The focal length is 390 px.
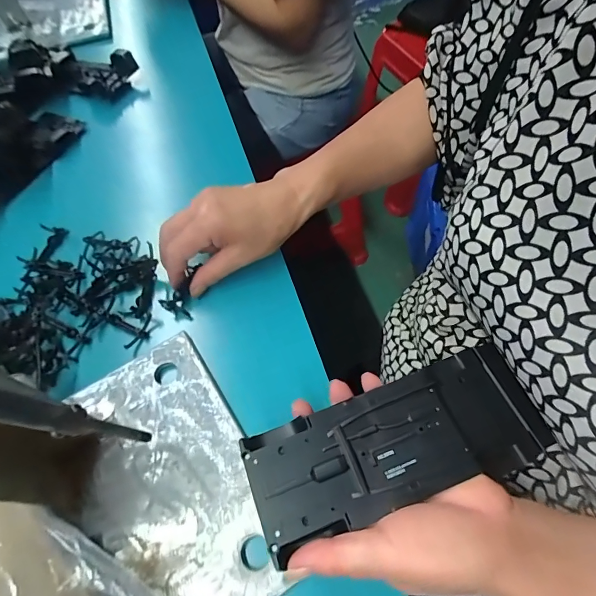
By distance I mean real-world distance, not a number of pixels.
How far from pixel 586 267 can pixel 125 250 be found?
0.36 metres

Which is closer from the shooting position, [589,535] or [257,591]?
[589,535]

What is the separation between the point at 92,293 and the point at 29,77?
0.35 m

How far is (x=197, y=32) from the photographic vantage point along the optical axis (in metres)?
0.78

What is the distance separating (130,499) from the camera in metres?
0.27

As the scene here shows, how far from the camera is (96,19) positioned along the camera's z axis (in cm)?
64.6

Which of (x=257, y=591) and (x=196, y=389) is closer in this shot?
(x=257, y=591)

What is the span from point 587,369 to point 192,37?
2.935 ft

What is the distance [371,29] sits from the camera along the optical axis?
2.03 meters

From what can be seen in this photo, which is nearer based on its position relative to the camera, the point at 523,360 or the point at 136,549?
the point at 523,360

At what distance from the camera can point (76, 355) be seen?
33.1cm

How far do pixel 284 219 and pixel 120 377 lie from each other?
183mm

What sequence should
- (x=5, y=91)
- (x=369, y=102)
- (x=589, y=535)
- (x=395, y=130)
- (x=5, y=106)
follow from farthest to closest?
(x=369, y=102)
(x=5, y=91)
(x=5, y=106)
(x=395, y=130)
(x=589, y=535)

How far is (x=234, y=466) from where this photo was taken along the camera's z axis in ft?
0.89

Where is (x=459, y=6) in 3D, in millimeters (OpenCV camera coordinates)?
(446, -806, 1072)

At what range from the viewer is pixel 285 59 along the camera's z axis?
684 millimetres

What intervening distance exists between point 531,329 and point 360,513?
13.7 cm

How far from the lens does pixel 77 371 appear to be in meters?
0.33

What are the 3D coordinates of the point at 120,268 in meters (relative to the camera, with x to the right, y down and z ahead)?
(-0.168, -0.028, 0.367)

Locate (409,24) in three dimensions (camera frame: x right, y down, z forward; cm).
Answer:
(30.4, -74.4, 105.6)

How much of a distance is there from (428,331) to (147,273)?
0.821 feet

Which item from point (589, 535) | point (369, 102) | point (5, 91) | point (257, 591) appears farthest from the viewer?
point (369, 102)

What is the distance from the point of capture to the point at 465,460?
229mm
